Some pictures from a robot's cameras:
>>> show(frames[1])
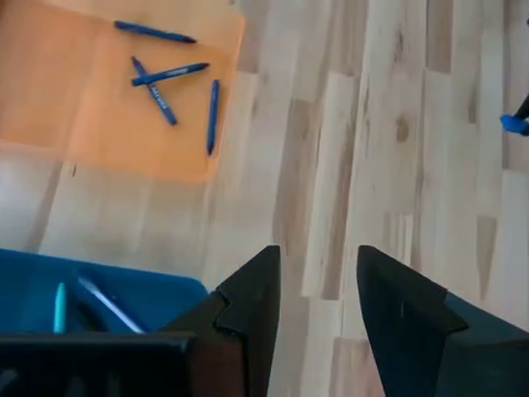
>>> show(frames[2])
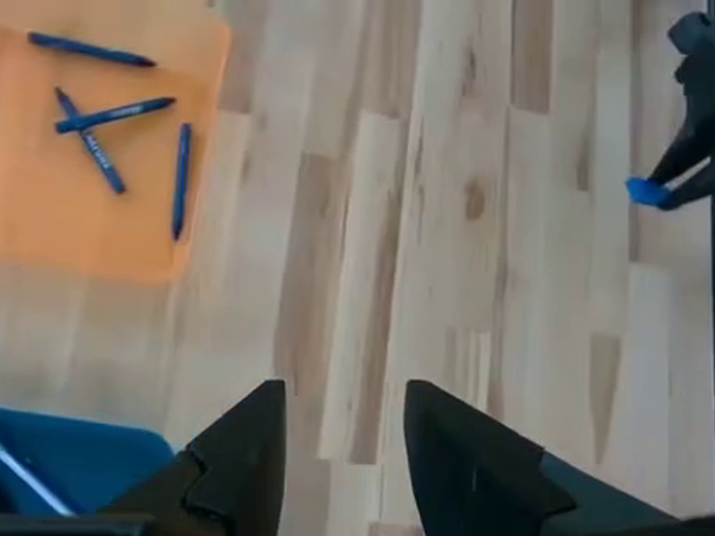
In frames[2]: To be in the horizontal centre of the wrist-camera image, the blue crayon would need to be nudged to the right.
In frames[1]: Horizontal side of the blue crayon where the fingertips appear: right
